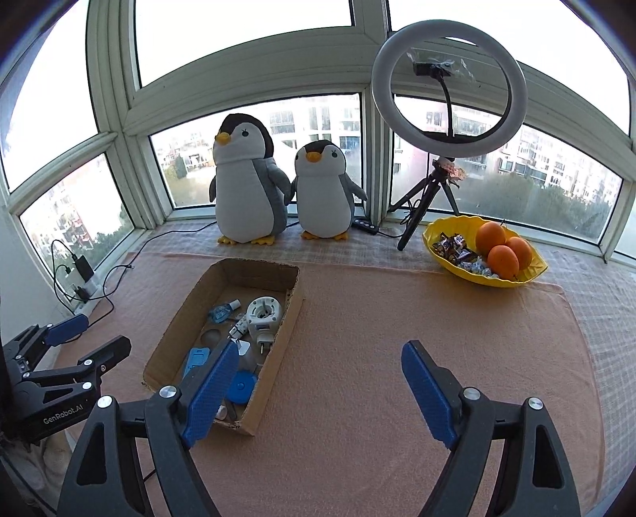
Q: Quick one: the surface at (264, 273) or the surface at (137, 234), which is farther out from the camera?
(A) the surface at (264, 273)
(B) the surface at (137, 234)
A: B
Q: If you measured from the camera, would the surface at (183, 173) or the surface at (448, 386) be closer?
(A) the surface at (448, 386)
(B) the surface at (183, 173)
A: A
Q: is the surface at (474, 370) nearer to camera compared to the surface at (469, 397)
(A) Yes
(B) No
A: B
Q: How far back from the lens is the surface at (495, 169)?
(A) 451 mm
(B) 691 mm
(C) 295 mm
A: A
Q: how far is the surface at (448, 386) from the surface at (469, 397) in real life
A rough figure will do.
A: 10 mm
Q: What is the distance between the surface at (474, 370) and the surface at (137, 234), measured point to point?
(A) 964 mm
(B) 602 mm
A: A
